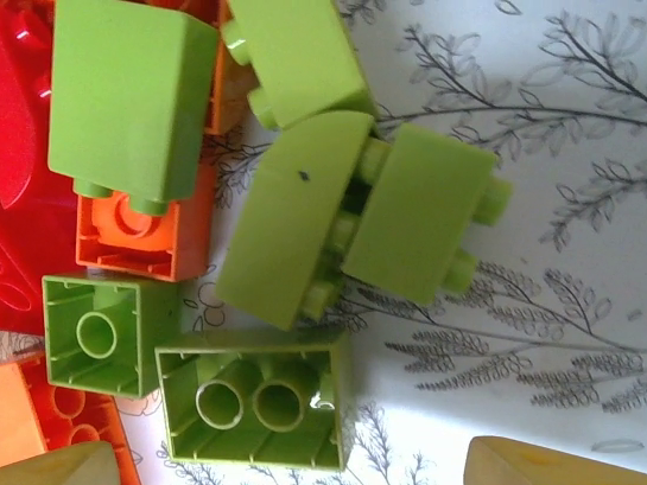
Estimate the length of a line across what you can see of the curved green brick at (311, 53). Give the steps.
Real size ≈ 1.9 cm
Opposite edges: (258, 75), (350, 39)
Apparent size = √((350 − 258)² + (75 − 39)²) = 99 px
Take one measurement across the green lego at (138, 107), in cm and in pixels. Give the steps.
Real size ≈ 3.3 cm
Opposite edges: (53, 93), (203, 119)
Apparent size = √((203 − 53)² + (119 − 93)²) = 152 px
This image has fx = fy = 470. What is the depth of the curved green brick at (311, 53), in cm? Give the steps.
Distance = focal length × real size ÷ apparent size = 470 × 1.9 ÷ 99 = 9.0 cm
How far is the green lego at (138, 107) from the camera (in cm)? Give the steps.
Distance = focal length × real size ÷ apparent size = 470 × 3.3 ÷ 152 = 10.2 cm
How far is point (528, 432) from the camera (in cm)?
11.9
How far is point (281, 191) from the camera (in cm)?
9.6
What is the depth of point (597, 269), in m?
0.109
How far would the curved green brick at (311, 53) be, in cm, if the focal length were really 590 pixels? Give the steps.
Distance = focal length × real size ÷ apparent size = 590 × 1.9 ÷ 99 = 11.3 cm
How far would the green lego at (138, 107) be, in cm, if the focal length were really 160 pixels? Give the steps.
Distance = focal length × real size ÷ apparent size = 160 × 3.3 ÷ 152 = 3.5 cm
